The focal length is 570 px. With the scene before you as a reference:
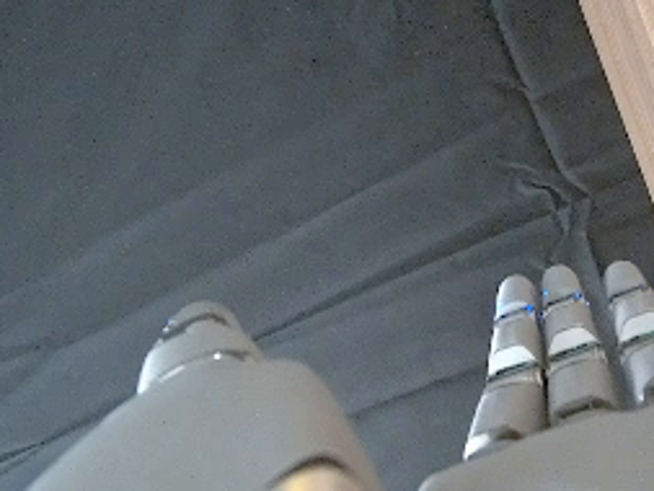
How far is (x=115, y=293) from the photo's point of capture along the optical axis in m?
0.70

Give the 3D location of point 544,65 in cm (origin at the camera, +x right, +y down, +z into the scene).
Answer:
(21.6, -16.7, 54.6)

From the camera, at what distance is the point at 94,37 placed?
2.510ft

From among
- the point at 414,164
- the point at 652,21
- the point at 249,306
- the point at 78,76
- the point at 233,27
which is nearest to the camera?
the point at 652,21

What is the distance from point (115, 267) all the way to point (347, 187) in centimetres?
26.7

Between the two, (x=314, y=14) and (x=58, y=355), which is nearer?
(x=314, y=14)

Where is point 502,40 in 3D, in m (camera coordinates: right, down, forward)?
(0.178, -0.193, 0.567)

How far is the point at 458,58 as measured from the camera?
0.58 meters

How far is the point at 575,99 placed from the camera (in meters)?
0.53

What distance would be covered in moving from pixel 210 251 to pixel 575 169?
0.39 m

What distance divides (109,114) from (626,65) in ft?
1.84

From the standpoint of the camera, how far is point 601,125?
51.6 centimetres

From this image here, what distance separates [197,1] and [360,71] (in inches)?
8.22

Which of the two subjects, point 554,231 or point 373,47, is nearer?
point 554,231

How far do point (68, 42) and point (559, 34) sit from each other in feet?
1.82

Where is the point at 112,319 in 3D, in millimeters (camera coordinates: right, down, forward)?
(-211, 73, 700)

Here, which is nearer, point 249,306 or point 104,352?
point 249,306

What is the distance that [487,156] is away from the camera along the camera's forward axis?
0.56m

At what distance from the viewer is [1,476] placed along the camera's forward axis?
72.2cm

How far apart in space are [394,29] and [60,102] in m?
0.39

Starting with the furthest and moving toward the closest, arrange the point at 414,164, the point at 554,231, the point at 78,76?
the point at 78,76 → the point at 414,164 → the point at 554,231

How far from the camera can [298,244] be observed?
626 millimetres

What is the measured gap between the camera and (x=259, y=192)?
2.139 ft
